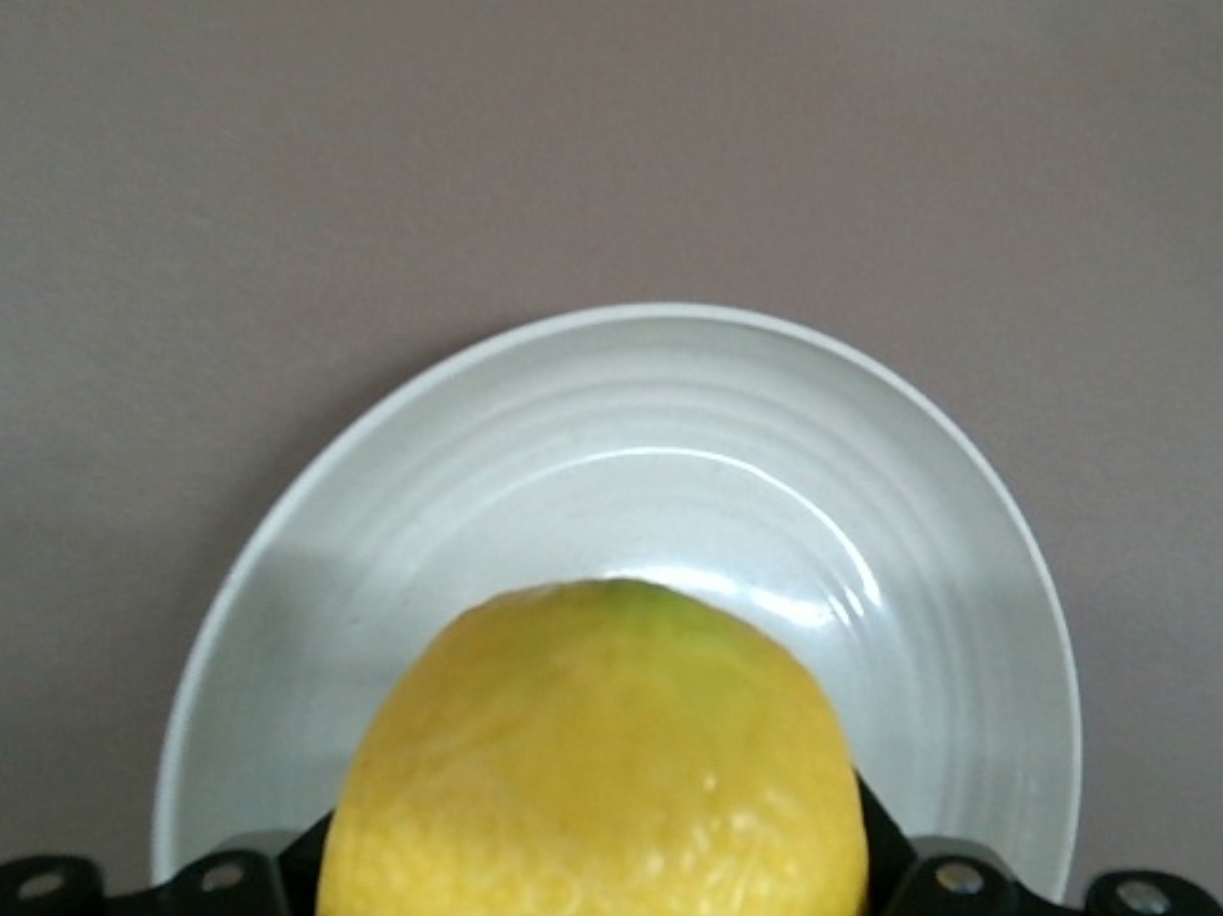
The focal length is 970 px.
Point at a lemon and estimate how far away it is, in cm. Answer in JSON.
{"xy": [597, 812], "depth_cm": 9.1}
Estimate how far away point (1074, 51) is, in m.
0.276
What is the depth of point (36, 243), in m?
0.183
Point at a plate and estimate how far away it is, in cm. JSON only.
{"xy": [725, 455], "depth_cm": 21.9}
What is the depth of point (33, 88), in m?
0.184
